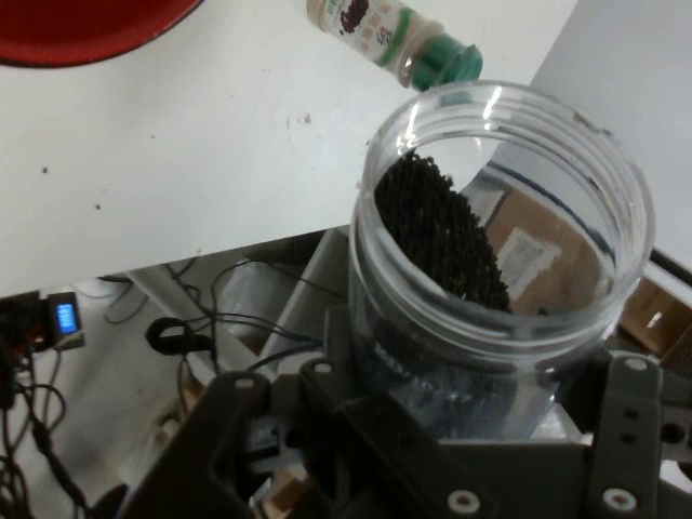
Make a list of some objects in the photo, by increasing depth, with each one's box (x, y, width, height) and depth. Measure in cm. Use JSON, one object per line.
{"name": "red bowl", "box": [0, 0, 203, 67], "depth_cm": 20.1}
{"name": "spice bottle", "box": [307, 0, 175, 91], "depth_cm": 34.7}
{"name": "blue digital display", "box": [56, 304, 22, 30], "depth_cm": 74.6}
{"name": "cardboard box", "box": [621, 279, 71, 78], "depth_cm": 193.8}

